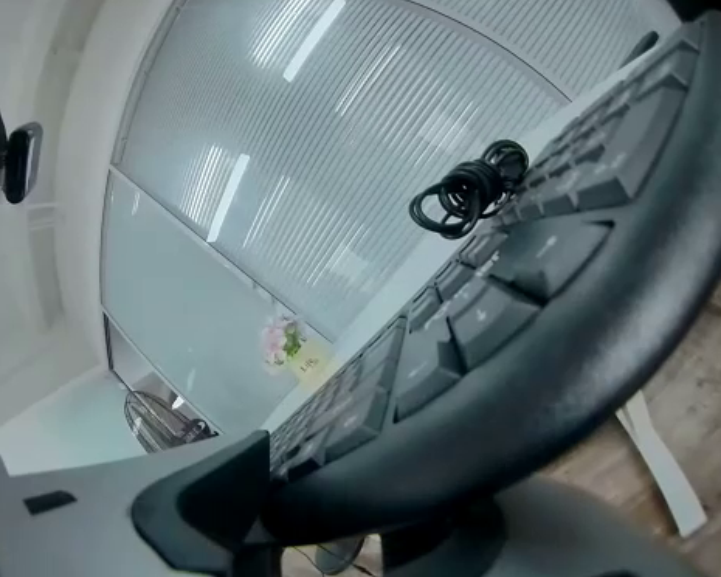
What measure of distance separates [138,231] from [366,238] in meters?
1.178

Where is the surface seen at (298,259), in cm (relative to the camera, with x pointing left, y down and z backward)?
(20.6, -10.0, -77.7)

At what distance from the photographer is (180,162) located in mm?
768

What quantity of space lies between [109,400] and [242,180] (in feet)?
7.935

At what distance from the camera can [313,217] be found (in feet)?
2.403

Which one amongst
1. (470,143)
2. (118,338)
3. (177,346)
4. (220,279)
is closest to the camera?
(470,143)

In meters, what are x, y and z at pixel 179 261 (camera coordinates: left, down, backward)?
(0.818, -0.152, -0.883)

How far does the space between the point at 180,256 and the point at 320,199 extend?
0.710m

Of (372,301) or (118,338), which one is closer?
(372,301)

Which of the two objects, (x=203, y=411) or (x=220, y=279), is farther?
(x=203, y=411)

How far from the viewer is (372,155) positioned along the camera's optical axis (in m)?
0.654

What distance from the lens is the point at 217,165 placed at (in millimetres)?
745

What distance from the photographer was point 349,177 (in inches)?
26.85

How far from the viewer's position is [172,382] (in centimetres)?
113.4

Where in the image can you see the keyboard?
(541, 335)

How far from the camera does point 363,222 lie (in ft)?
2.322

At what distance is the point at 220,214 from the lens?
79.3cm

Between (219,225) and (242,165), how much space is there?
248 mm
